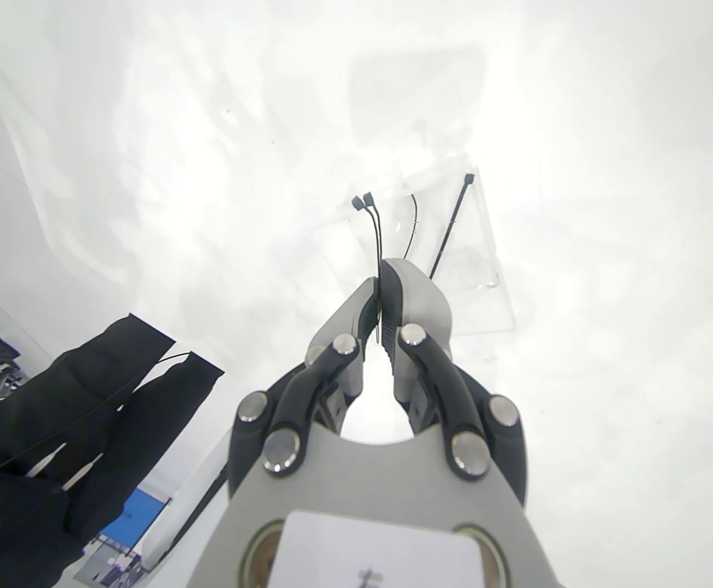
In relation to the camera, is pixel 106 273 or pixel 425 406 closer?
pixel 425 406

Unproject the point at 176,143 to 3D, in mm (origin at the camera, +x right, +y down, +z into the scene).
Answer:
(-147, -96, 182)

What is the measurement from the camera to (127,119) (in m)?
0.182

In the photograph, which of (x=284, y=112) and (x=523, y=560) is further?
(x=284, y=112)

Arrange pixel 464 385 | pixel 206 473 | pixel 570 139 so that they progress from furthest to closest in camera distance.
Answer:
1. pixel 206 473
2. pixel 570 139
3. pixel 464 385

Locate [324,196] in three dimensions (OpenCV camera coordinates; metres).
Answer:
(-0.037, -0.054, 0.171)

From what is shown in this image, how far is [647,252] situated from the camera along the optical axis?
13.6cm

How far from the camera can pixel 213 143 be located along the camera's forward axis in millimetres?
174

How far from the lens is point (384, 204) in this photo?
0.534 ft

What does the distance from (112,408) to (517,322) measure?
0.882 metres

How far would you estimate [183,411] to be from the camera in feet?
2.549

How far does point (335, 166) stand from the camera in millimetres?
159

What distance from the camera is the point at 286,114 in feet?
0.497

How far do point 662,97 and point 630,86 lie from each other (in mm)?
14

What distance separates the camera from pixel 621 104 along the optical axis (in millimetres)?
111

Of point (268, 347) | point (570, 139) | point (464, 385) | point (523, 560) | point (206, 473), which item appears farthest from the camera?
point (206, 473)

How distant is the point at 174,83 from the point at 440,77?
0.552 feet

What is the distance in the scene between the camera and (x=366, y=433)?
32.1 cm

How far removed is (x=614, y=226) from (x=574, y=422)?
17.8 centimetres

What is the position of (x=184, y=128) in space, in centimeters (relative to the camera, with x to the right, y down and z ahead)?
(-13.6, -10.3, 17.4)

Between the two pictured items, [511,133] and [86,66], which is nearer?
[511,133]

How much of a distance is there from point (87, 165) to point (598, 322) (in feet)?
1.386

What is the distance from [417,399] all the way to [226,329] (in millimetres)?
283
